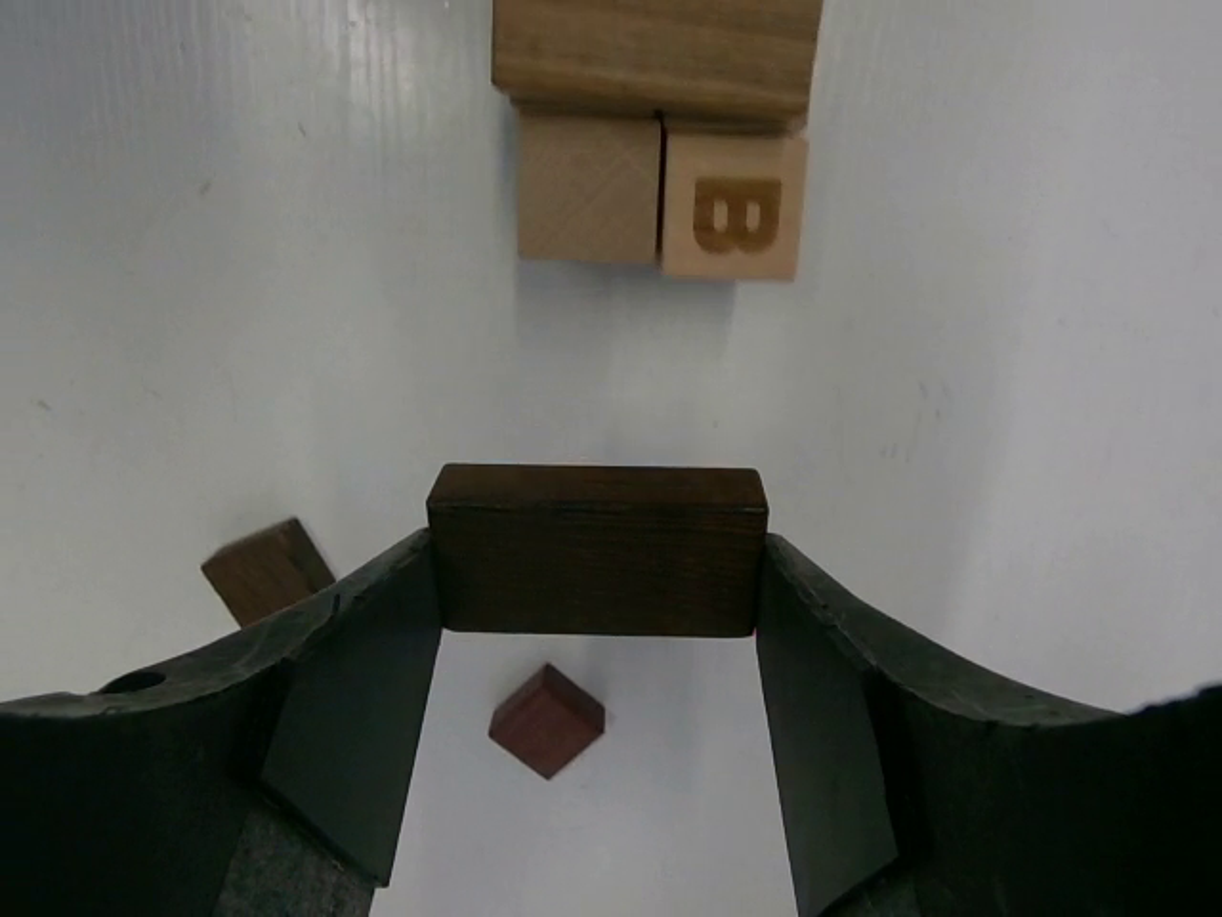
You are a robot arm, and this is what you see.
If pixel size alone were used to judge real size, would that method underestimate or overestimate the reddish-brown cube at 547,721 relative to the dark brown block at 596,551?
Answer:
underestimate
Suppose a cable pulls the reddish-brown cube at 547,721 and the lettered cube at 734,214 toward the lens at the same speed. Does the reddish-brown cube at 547,721 arrive first?
Answer:
no
Tap the reddish-brown cube at 547,721 on its side farthest from the lettered cube at 734,214. Does it scoot left or right as the camera sees it?
Answer:
right
